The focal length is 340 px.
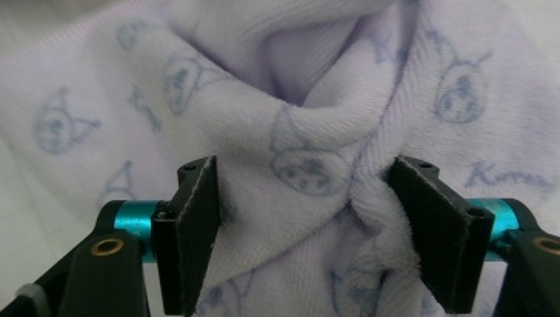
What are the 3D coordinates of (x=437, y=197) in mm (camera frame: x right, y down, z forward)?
(36, 9, 78)

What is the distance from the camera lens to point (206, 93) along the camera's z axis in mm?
114

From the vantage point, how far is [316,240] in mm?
102

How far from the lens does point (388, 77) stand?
102mm

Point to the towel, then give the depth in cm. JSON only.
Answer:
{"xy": [313, 162], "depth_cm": 9.6}

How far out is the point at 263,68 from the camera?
0.12 meters

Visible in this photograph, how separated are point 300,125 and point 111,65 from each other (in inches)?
3.98

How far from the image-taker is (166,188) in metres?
0.13

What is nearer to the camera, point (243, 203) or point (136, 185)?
point (243, 203)

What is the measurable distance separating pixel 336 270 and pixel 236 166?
0.145ft

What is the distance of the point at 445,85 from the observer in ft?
0.36

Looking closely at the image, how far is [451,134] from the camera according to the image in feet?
0.38

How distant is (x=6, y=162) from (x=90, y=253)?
0.413 feet

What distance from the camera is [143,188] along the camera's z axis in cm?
13.3

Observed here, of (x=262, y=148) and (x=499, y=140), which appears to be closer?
(x=262, y=148)

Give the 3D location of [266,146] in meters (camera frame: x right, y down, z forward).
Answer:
(-0.004, -0.003, 0.099)

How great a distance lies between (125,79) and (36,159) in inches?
2.03

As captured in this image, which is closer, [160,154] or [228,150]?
[228,150]
